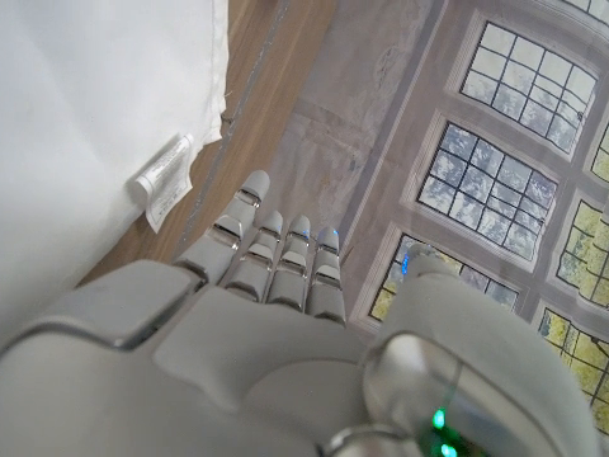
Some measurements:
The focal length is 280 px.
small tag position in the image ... (165, 179)
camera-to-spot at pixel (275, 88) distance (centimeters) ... 41
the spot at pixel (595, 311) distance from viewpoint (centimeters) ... 60
